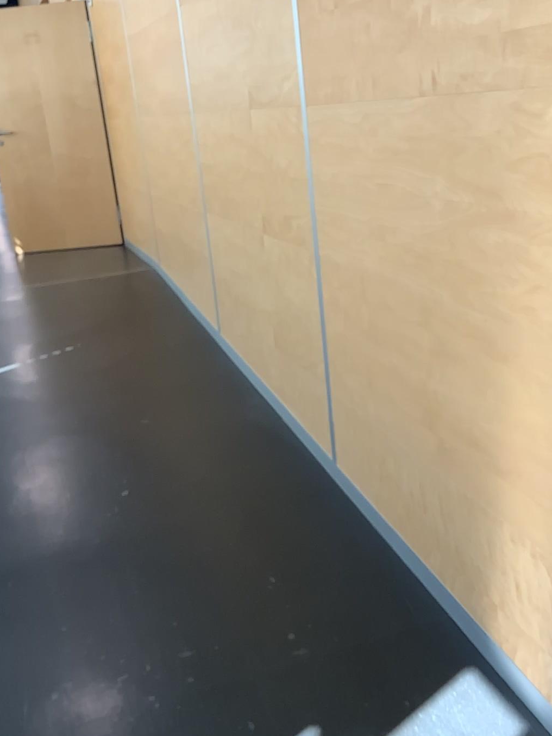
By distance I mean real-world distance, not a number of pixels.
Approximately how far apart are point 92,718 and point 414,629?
88cm

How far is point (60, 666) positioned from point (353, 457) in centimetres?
117

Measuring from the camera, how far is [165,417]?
3895 mm

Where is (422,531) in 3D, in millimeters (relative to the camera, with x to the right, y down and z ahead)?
(429, 478, 2575)

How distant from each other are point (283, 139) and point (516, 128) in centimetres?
153

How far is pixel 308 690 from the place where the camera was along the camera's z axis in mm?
2253

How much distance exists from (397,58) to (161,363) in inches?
103

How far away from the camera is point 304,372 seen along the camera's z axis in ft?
11.0

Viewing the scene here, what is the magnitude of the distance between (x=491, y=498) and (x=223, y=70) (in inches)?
91.1

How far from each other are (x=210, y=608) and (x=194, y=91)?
260cm

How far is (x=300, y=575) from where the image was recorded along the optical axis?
2.71m

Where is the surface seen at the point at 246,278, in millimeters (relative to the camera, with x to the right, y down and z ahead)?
(-129, -401, 3910)

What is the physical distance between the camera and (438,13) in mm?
1928

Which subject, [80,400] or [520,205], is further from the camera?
[80,400]

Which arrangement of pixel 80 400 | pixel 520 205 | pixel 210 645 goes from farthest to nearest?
1. pixel 80 400
2. pixel 210 645
3. pixel 520 205

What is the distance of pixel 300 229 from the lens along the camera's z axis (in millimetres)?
3102

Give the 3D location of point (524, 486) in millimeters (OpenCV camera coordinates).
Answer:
(560, 267, 1978)

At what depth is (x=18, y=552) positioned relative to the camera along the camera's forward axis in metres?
2.95

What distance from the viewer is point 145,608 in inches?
103

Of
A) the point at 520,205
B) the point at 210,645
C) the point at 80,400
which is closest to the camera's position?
the point at 520,205

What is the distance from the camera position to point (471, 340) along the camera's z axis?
2.09 meters
